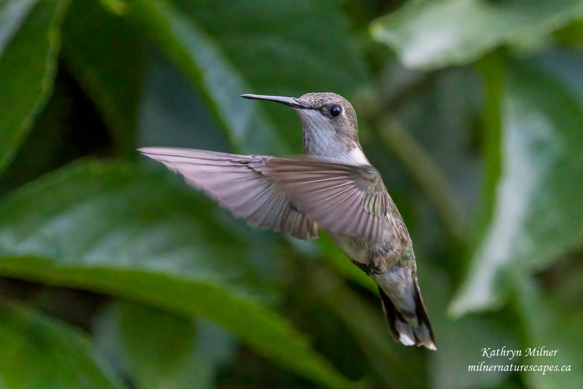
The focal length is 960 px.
Based on the photo, the length of the hummingbird near (x=320, y=202) is estimated at 3.5 inches.
The distance between the camera and the hummingbird near (x=320, y=202) comes out to 8.9 inches.
